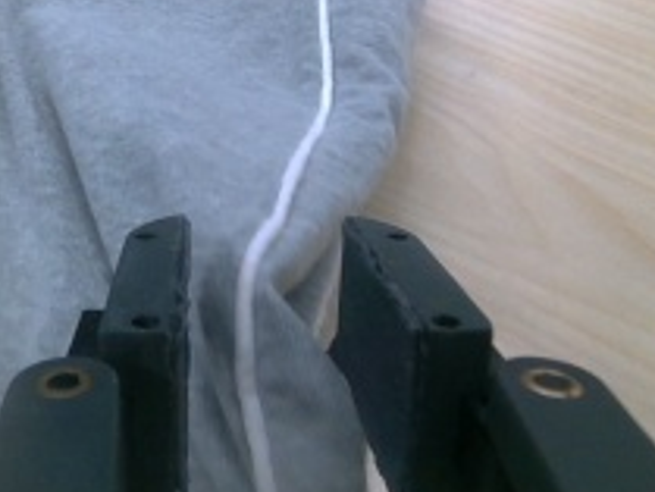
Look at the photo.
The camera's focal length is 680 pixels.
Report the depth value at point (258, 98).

17.9 cm

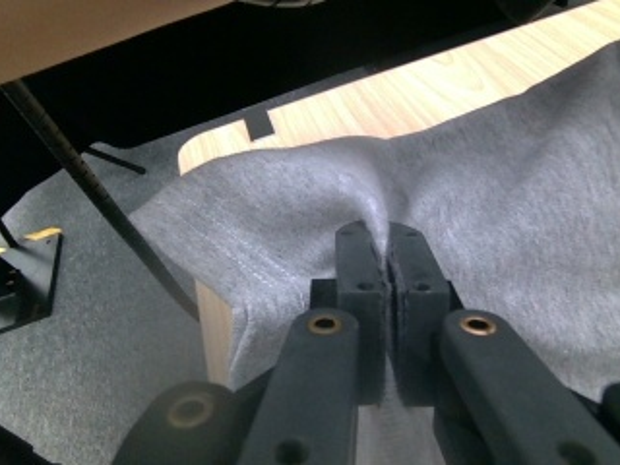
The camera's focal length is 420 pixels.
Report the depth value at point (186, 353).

99.5 cm

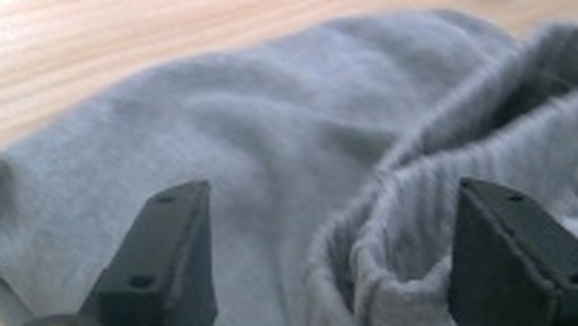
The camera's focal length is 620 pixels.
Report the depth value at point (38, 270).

13.8 cm

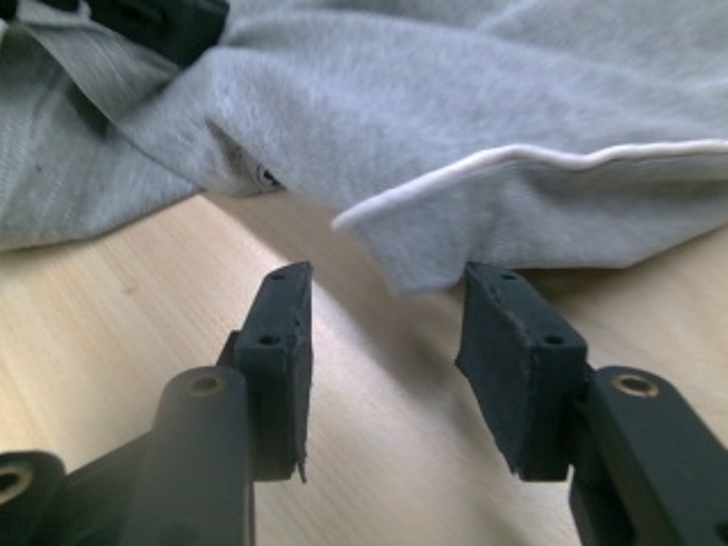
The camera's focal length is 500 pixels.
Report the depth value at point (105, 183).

16.9 cm

